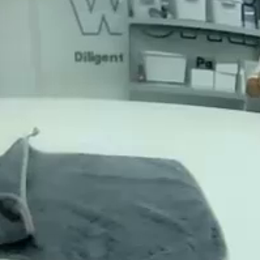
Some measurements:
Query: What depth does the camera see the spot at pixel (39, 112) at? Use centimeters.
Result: Roughly 97.2 cm from the viewpoint.
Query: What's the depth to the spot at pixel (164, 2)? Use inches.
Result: It's about 90.9 in away.
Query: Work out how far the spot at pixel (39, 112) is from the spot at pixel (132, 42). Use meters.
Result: Close to 2.060 m.
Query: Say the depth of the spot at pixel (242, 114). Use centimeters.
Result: The spot at pixel (242, 114) sits about 120.8 cm away.
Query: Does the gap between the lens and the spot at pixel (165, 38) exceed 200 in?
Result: No.
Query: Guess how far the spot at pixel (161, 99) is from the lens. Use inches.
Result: That's 110.0 in.
